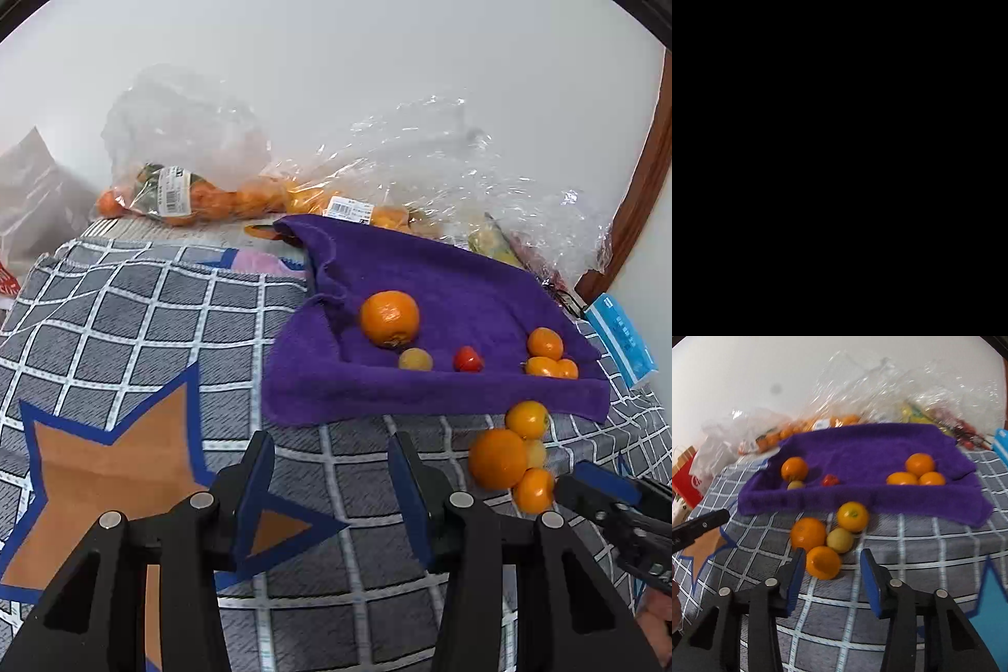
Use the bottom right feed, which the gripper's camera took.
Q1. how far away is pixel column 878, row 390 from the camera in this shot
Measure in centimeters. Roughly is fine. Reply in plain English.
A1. The camera is separated from pixel column 878, row 390 by 31 cm.

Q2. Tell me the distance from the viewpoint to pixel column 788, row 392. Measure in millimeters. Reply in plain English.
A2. Looking through the camera, pixel column 788, row 392 is about 394 mm away.

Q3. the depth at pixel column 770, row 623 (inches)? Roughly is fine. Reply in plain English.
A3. Pixel column 770, row 623 sits 2 in from the camera.

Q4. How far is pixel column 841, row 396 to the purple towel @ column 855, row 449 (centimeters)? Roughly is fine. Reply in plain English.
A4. Straight-line distance, pixel column 841, row 396 to the purple towel @ column 855, row 449: 19 cm.

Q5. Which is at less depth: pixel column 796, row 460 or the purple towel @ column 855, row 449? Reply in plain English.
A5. Between pixel column 796, row 460 and the purple towel @ column 855, row 449, the lens is nearest to pixel column 796, row 460.

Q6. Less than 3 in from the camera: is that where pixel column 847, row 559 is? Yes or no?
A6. No

